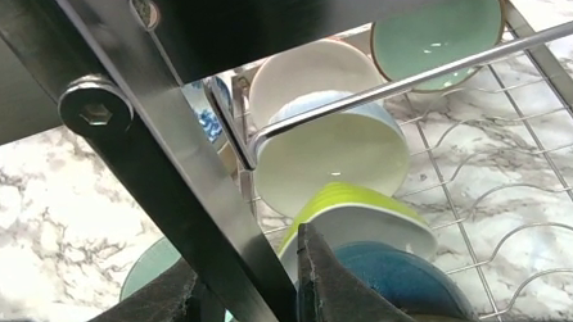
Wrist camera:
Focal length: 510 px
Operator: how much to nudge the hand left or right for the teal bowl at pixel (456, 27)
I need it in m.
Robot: 0.162 m right
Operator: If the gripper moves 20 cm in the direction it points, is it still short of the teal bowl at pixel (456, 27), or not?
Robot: yes
